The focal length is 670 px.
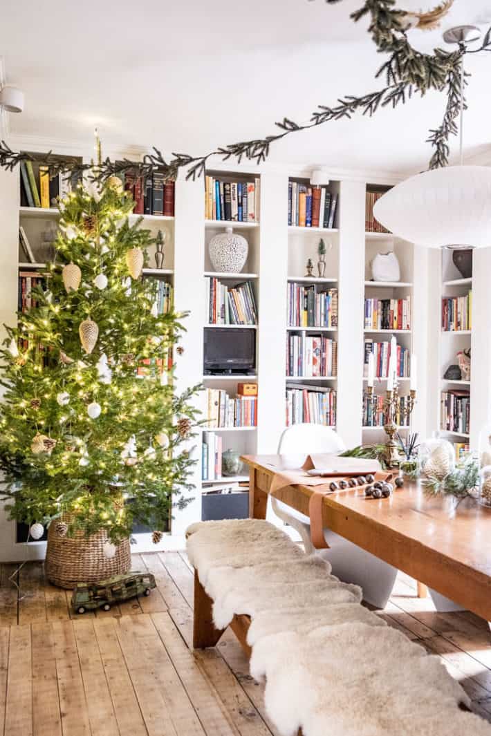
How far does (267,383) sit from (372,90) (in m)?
2.03

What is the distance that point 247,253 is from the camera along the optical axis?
15.1 ft

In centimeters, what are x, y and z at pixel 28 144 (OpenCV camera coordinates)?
(-133, -137, 412)

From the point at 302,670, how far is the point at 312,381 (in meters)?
3.41

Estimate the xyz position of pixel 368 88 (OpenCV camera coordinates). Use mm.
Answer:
(590, -1346, 3238)

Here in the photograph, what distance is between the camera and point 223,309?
4.56 meters

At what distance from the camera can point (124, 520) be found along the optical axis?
356 centimetres

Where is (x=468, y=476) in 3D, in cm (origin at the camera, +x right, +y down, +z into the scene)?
(79, 38, 238)

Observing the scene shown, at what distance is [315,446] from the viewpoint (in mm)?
3625

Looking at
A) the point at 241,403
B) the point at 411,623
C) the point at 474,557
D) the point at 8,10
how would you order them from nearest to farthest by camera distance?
the point at 474,557
the point at 8,10
the point at 411,623
the point at 241,403

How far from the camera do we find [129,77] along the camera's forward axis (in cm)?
318

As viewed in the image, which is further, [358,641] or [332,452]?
[332,452]

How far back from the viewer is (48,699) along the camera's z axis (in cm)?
245

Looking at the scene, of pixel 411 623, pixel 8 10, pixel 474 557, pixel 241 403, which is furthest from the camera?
pixel 241 403

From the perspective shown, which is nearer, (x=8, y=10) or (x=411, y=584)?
(x=8, y=10)

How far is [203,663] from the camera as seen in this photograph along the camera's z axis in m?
2.74

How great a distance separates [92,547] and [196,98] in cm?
242

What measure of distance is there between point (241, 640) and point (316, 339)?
262cm

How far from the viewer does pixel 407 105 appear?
3363 mm

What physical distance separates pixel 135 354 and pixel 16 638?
1.51 meters

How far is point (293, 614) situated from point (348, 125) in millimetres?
2734

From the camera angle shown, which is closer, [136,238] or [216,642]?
[216,642]

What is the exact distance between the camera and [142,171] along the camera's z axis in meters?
2.39
